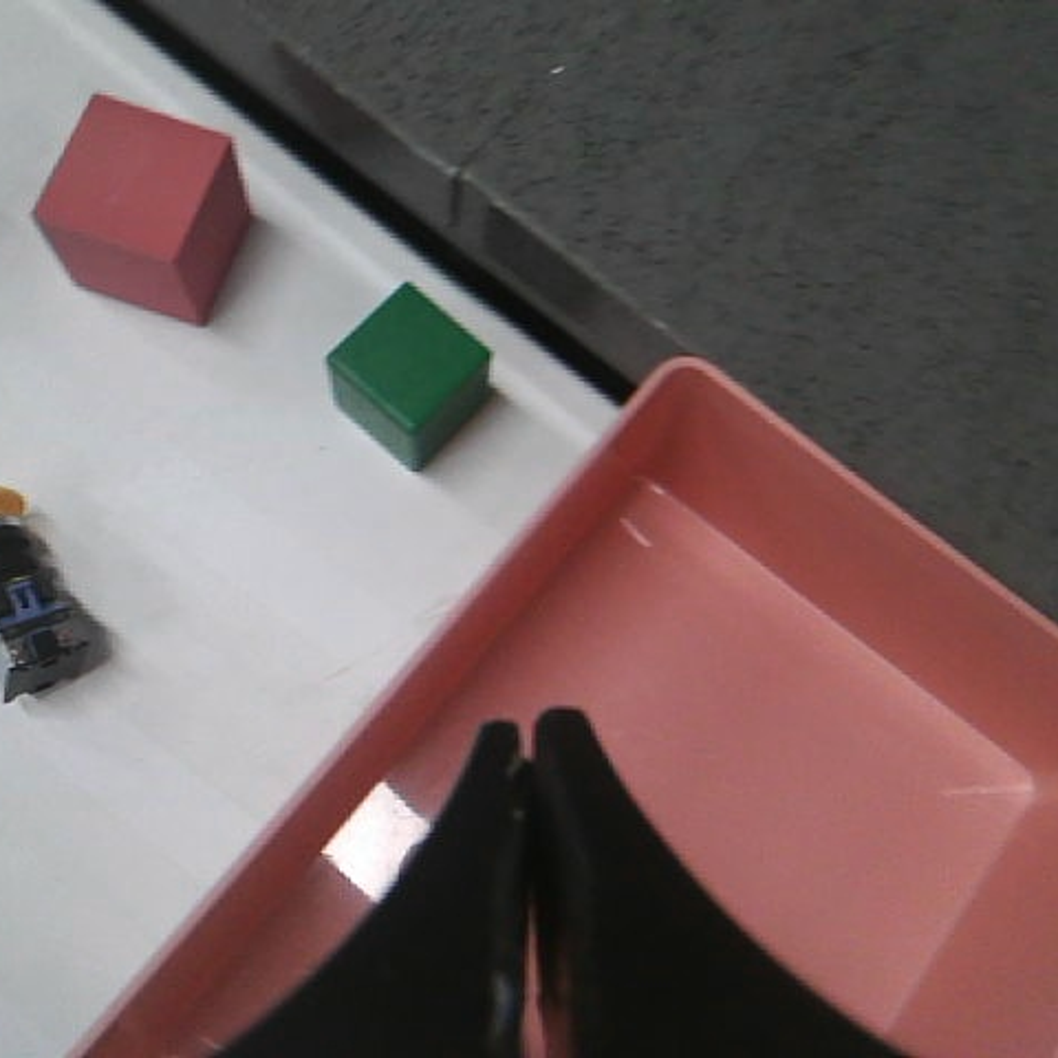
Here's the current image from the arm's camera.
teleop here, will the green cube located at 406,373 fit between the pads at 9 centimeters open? Yes
